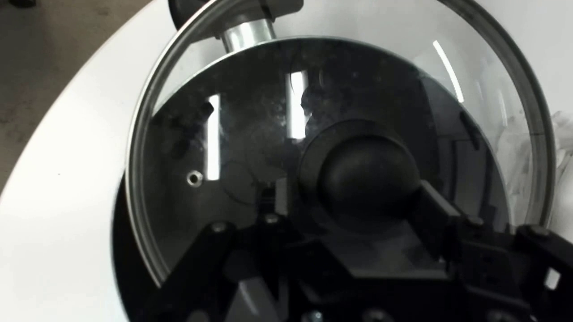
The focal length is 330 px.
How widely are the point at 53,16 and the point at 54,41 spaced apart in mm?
78

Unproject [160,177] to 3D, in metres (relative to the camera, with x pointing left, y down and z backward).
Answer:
(0.073, 0.009, -0.187)

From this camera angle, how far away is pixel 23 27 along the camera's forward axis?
1.002 metres

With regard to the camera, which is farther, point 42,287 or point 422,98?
point 42,287

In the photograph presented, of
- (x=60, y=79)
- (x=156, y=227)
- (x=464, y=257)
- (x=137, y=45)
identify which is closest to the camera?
(x=464, y=257)

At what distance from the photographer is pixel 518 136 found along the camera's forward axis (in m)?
0.312

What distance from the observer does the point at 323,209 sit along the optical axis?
0.167m

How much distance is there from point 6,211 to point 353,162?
0.327 meters

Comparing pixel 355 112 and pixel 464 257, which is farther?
pixel 355 112

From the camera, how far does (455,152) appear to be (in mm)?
198

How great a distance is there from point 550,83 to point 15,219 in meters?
0.525

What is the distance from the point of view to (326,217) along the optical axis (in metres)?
0.168

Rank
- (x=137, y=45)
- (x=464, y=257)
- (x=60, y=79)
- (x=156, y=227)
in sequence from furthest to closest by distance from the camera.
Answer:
(x=60, y=79), (x=137, y=45), (x=156, y=227), (x=464, y=257)

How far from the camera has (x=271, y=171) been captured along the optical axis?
0.616ft

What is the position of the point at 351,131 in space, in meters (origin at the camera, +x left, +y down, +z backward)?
(-0.033, -0.016, -0.171)

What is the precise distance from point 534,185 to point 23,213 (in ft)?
1.349

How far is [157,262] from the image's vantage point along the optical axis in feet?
0.607

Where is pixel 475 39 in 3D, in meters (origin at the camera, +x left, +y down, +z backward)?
(-0.181, -0.119, -0.318)

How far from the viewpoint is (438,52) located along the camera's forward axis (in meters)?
0.316

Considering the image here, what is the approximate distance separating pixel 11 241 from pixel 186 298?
31.6cm

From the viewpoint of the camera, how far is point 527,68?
0.194 meters

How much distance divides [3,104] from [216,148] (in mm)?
1161

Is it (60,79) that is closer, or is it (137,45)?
(137,45)
